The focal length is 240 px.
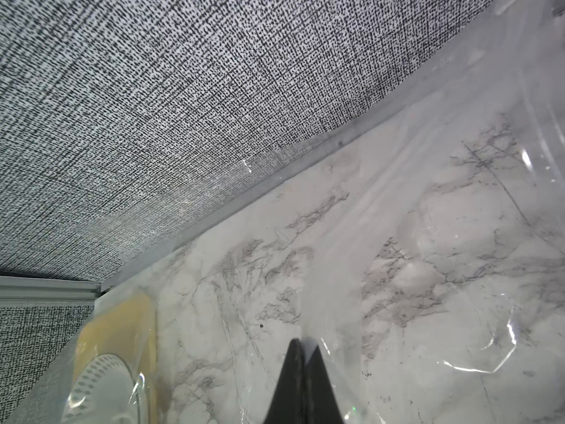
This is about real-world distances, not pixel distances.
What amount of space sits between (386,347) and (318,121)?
270mm

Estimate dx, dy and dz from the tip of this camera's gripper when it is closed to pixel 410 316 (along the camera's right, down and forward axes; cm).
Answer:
(12.4, 4.7, 13.5)

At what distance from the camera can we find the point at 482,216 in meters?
0.220

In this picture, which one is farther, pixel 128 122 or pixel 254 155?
pixel 254 155

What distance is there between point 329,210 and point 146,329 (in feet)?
1.119

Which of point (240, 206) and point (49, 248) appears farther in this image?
point (49, 248)

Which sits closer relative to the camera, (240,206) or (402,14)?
(402,14)

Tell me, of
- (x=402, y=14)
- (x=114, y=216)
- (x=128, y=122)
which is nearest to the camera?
(x=402, y=14)

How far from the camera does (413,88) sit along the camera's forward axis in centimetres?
28.9

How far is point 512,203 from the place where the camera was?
0.210 m

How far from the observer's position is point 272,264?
319 millimetres

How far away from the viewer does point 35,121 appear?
10.18 inches

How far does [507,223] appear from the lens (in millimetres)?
208

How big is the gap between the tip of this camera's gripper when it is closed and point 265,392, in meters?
0.236

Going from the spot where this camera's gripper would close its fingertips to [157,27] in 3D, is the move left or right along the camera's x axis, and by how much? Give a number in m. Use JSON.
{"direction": "left", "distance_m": 0.114}

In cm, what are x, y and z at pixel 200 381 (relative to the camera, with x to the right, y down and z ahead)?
(-10.9, 21.5, 32.4)

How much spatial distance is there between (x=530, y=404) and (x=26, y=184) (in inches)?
22.12

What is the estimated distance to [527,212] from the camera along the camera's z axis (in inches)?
7.98

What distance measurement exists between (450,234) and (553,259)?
78 millimetres

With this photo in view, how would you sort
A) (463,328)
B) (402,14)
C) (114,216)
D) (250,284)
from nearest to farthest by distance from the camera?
(463,328)
(402,14)
(250,284)
(114,216)

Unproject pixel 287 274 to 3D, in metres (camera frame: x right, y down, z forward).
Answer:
(0.008, 0.075, 0.305)

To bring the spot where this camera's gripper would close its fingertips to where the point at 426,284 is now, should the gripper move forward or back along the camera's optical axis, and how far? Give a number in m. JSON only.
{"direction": "forward", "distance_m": 0.135}

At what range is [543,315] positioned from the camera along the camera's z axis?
0.593ft

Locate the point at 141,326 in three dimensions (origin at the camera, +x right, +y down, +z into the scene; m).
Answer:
(-0.225, 0.173, 0.396)

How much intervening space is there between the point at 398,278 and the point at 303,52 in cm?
24.7

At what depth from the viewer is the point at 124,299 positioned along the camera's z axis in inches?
17.60

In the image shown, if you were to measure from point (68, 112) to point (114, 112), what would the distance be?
0.040 m
